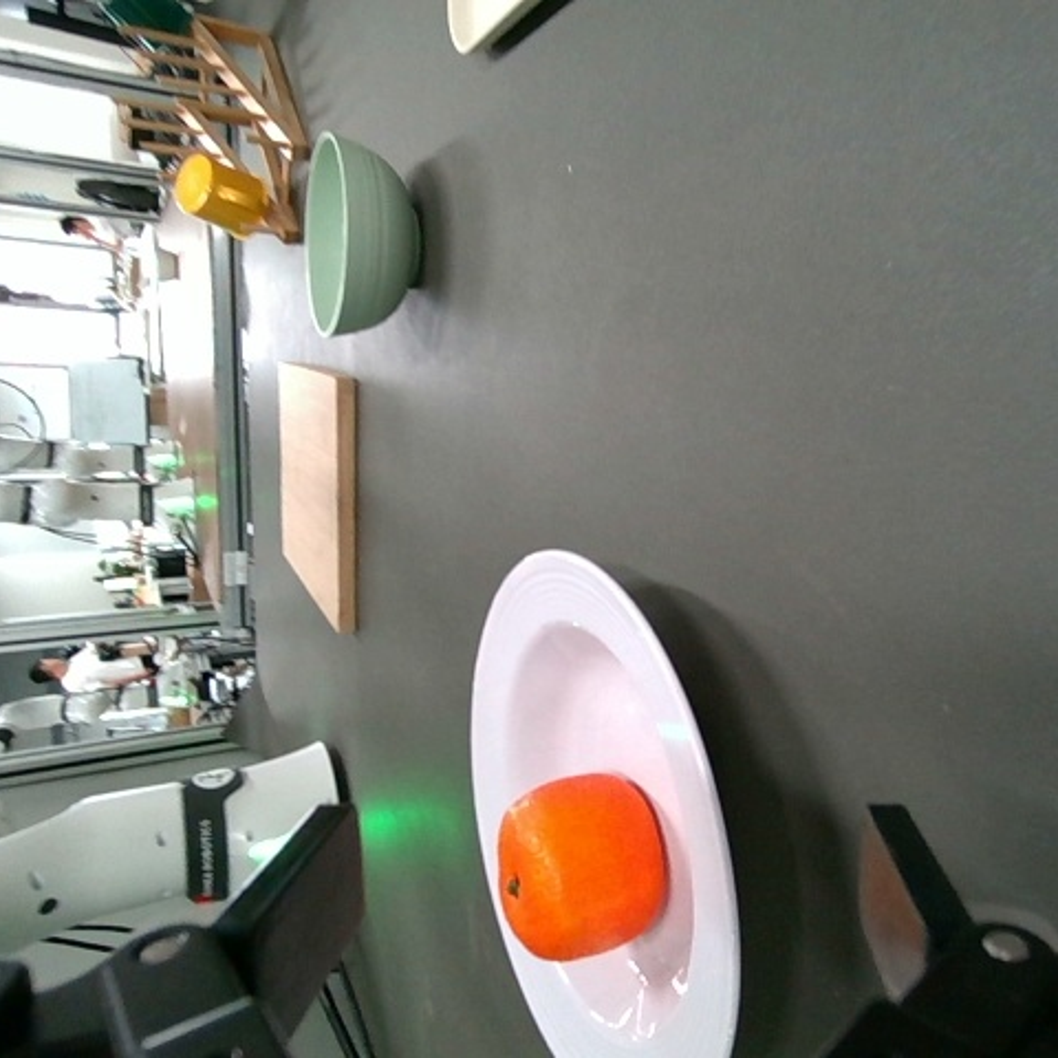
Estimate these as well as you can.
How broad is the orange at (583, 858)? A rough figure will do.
7 centimeters.
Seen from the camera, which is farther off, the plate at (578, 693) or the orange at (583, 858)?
The plate.
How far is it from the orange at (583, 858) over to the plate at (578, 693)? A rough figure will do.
9 centimeters.
